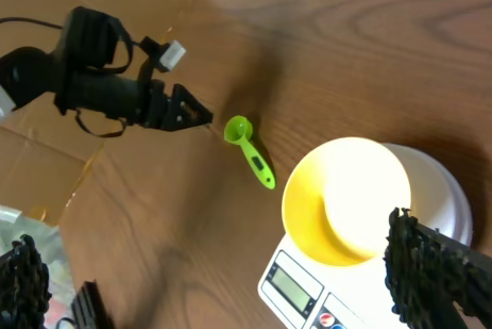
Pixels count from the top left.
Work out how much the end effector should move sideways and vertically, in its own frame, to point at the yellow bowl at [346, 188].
0.143m right / 0.121m down
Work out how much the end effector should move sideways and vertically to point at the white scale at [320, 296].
0.117m right / 0.218m down
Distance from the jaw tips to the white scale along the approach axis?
approximately 0.175m
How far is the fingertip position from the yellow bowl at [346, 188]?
approximately 0.290m
